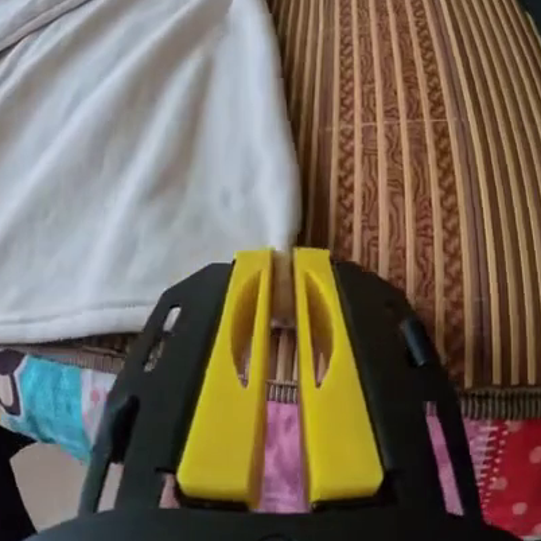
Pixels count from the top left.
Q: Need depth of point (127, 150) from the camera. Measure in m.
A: 0.210 m
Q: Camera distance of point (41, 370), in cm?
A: 20.3 cm
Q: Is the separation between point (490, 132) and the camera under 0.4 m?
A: yes
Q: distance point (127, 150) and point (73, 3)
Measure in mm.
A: 245 mm
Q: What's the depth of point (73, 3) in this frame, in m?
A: 0.297 m
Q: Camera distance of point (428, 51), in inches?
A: 7.3 in
